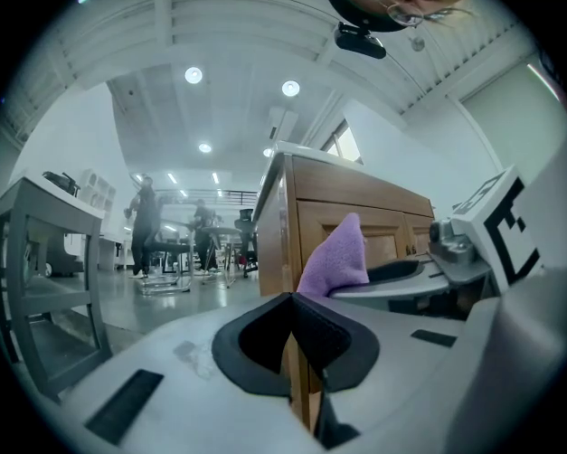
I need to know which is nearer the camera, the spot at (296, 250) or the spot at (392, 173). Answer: spot at (296, 250)
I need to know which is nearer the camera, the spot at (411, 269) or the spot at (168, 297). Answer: spot at (411, 269)
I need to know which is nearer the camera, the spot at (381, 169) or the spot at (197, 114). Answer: spot at (381, 169)
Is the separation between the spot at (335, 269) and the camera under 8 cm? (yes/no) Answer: No
